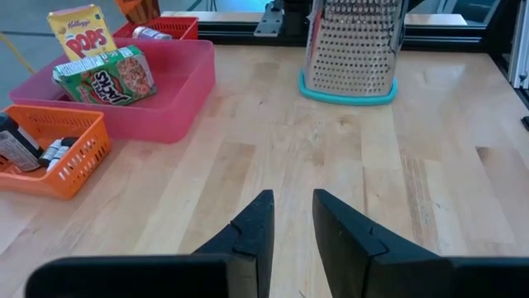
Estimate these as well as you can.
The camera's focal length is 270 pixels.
Measure the sideways offset of the small bottle at pixel (21, 149) from the jaws.
(a) right by 31.8 centimeters
(b) left by 31.8 centimeters
(b) left by 31.8 centimeters
find the forward offset of the small bottle at pixel (21, 149) from the fingertips along the tool axis
(a) 14.4 centimeters
(b) 21.5 centimeters
(c) 9.7 centimeters
(b) 21.5 centimeters
